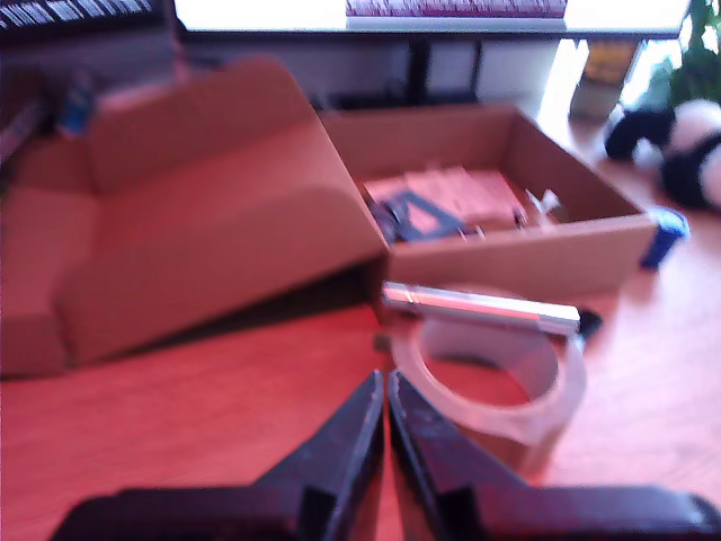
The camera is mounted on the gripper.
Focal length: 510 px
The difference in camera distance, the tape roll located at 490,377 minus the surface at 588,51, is -12.3 inches.
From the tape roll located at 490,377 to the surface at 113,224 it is 12.2 inches.
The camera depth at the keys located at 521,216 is 18.6 inches.
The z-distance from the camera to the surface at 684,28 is 22.7 inches.
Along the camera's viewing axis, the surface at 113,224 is 15.9 inches out.
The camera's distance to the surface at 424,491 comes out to 3.3 inches.
